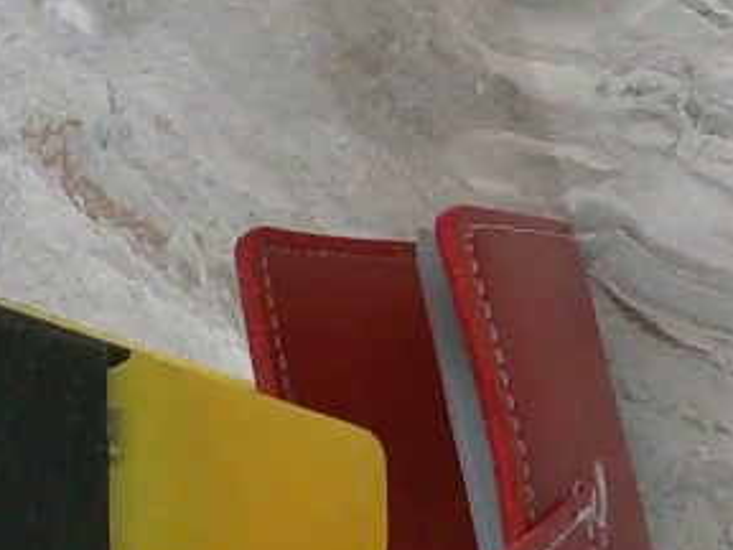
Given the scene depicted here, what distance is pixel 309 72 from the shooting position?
234mm

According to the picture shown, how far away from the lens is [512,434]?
0.135m

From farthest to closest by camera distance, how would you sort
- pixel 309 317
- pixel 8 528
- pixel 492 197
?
pixel 492 197 > pixel 309 317 > pixel 8 528

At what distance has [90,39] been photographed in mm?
283

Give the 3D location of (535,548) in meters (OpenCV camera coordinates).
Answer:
(0.021, 0.034, 0.121)

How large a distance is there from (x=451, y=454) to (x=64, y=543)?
0.312 ft

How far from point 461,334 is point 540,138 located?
0.062 m

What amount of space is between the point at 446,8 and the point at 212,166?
7.6cm

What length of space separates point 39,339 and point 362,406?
80 mm

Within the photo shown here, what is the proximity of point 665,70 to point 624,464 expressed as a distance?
7.3cm

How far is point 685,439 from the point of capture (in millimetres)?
179

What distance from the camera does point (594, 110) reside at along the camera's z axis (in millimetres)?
190

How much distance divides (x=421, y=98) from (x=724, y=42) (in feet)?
0.218

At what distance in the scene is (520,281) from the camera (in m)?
0.157

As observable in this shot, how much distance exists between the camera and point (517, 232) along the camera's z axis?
0.163 metres

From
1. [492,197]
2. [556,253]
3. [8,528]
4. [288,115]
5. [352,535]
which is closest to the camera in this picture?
[8,528]

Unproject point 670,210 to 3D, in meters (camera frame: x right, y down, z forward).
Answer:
(0.057, -0.012, 0.181)

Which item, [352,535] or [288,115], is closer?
[352,535]

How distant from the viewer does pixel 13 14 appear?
30.5 centimetres

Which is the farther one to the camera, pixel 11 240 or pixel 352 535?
pixel 11 240

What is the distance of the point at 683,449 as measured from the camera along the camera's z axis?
18.0 cm

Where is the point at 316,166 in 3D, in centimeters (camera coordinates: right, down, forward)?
(-1.1, -2.5, 23.3)

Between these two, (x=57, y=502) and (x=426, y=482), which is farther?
(x=426, y=482)
